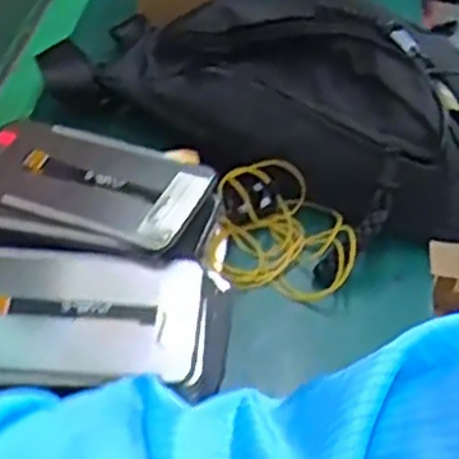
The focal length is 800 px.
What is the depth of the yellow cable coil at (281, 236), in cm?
52.4
